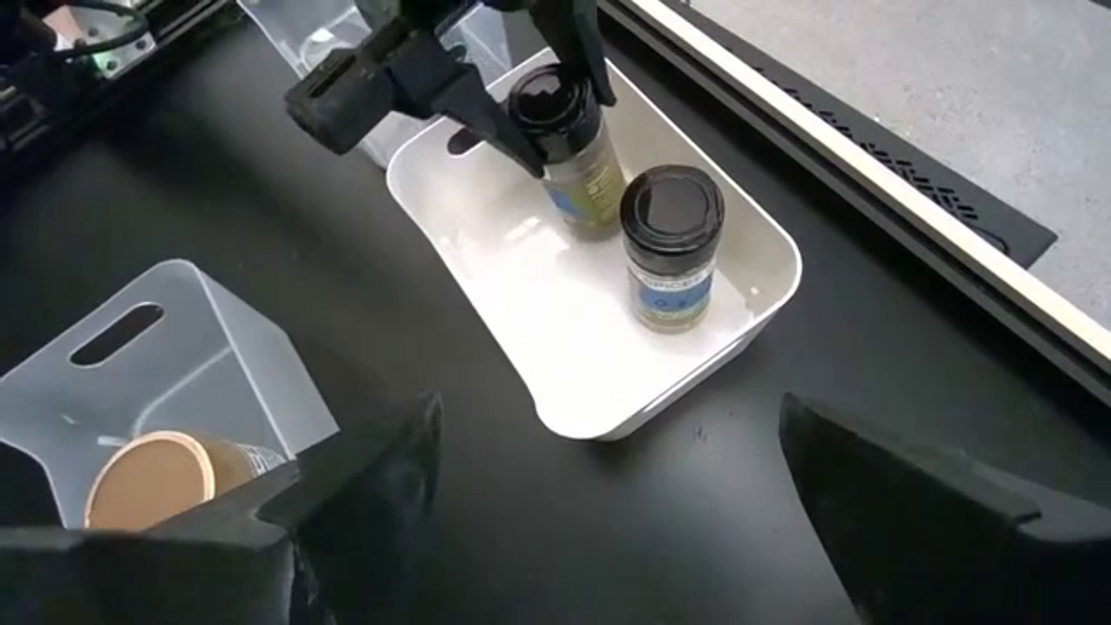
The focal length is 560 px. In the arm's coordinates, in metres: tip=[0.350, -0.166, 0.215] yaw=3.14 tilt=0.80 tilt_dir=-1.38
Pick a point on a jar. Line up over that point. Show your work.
Jar: pixel (578, 160)
Spot straight below the gripper: (659, 510)
Gap right in the image ≈ -0.026 m
Gap up in the image ≈ 0.158 m
Image right, in the arm's axes = (cos(yaw), sin(yaw)) = (cos(3.14), sin(3.14)) = (-1.000, 0.002)
Image up, in the arm's axes = (-sin(yaw), cos(yaw)) = (-0.002, -1.000)
Move = gap right × image right + gap up × image up = -0.026 × (-1.000, 0.002) + 0.158 × (-0.002, -1.000) = (0.026, -0.158) m
Target = tip + move = (0.350, -0.166) + (0.026, -0.158) = (0.376, -0.324) m
Distance to move = √(0.026² + (-0.158)²) = 0.160 m
Lined up to begin with (within 0.02 m)? 0.160 ≥ 0.02, so no
